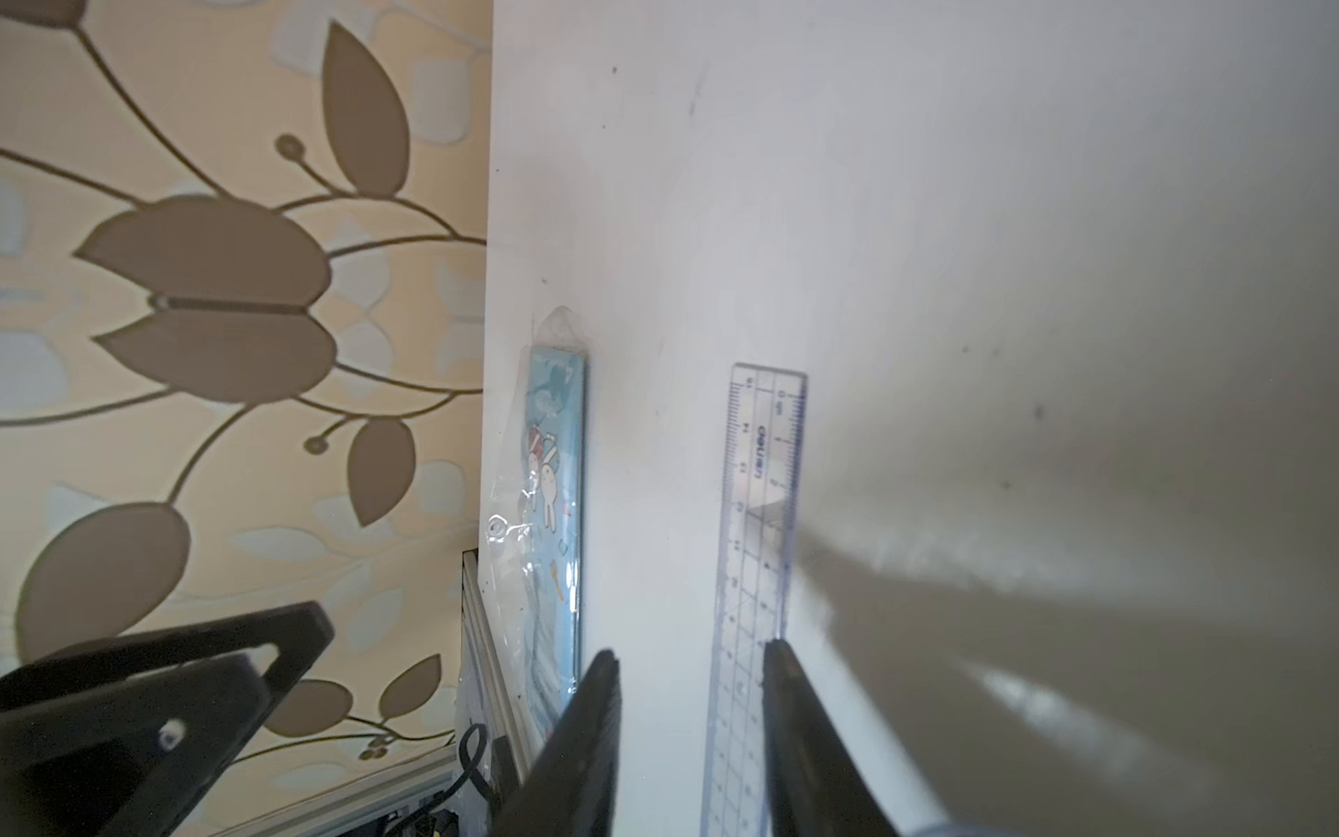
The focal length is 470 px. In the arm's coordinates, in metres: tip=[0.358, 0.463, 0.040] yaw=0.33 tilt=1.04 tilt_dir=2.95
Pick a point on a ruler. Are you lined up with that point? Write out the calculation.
Ruler: at (759, 545)
Spot straight below the gripper: (790, 635)
Offset right in the image ≈ -0.011 m
Offset up in the image ≈ 0.018 m
Image right, in the arm's axes = (cos(yaw), sin(yaw)) = (cos(0.33), sin(0.33)) = (0.946, 0.324)
Image up, in the arm's axes = (-sin(yaw), cos(yaw)) = (-0.324, 0.946)
Move = offset right · image right + offset up · image up = -0.011 · (0.946, 0.324) + 0.018 · (-0.324, 0.946) = (-0.016, 0.013) m
Target = tip + move = (0.358, 0.463) + (-0.016, 0.013) = (0.342, 0.476) m
Length of the move = √((-0.016)² + 0.013²) = 0.021 m
Lined up (within 0.02 m)? 0.021 ≥ 0.02, so no
